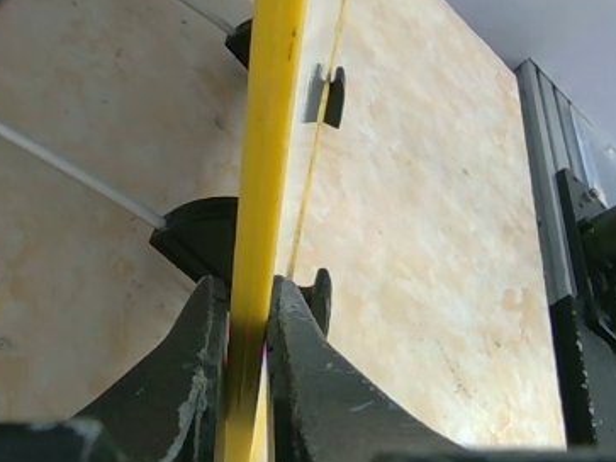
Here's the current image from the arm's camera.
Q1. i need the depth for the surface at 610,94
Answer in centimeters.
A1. 86.1 centimetres.

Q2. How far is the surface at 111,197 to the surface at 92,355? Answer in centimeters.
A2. 6.4 centimetres.

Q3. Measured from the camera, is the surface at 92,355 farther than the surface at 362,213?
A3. No.

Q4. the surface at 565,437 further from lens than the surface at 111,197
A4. Yes.

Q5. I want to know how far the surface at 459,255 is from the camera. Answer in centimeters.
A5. 45.5 centimetres.

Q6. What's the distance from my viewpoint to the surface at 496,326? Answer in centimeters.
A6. 44.0 centimetres.

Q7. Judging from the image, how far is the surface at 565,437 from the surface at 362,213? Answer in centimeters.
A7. 17.4 centimetres.

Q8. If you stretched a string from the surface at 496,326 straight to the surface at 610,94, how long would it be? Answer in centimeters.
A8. 52.6 centimetres.

